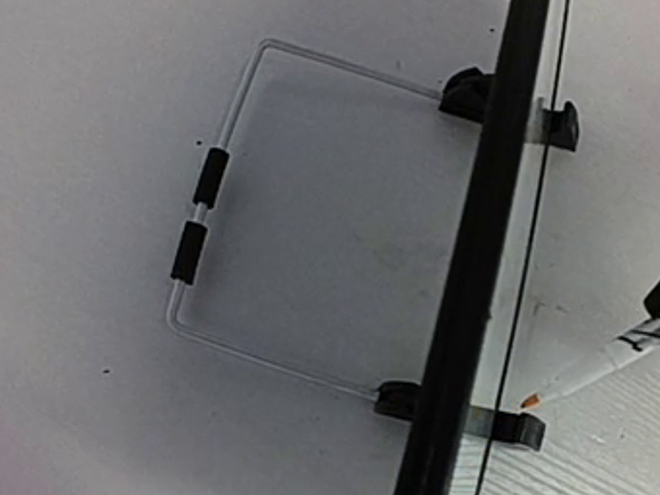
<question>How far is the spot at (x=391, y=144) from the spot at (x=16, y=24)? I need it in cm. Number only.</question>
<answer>23.3</answer>
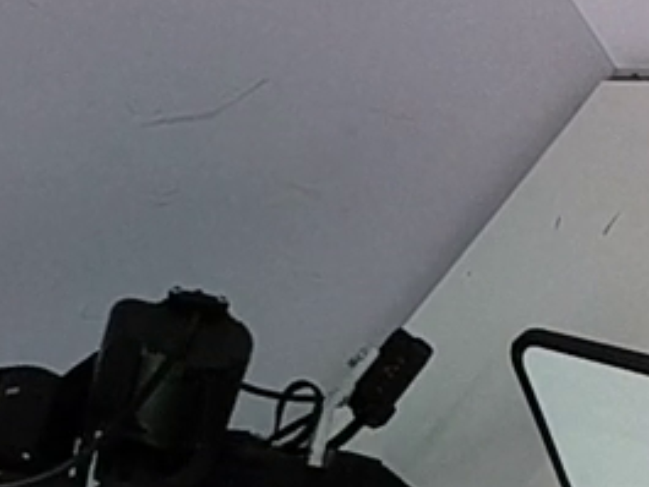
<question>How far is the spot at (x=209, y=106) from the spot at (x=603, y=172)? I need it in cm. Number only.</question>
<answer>36.0</answer>
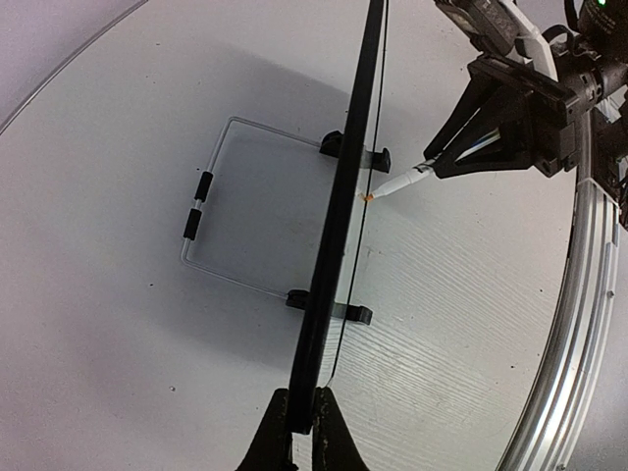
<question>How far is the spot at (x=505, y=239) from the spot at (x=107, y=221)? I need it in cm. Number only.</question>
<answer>42.6</answer>
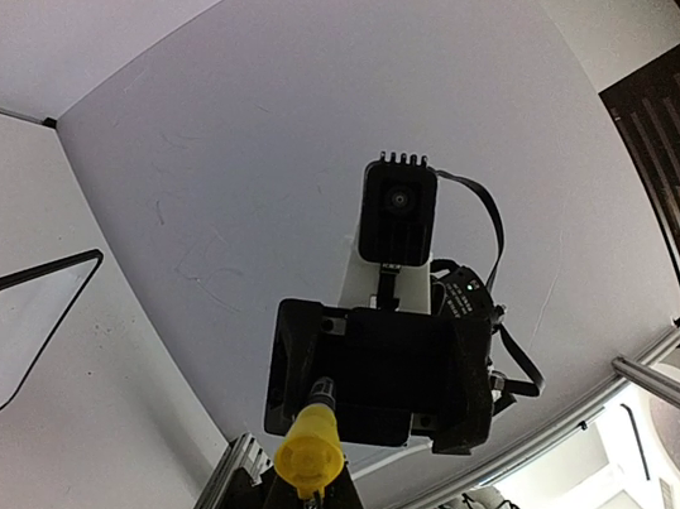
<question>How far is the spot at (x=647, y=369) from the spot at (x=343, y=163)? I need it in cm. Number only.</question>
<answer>70.1</answer>
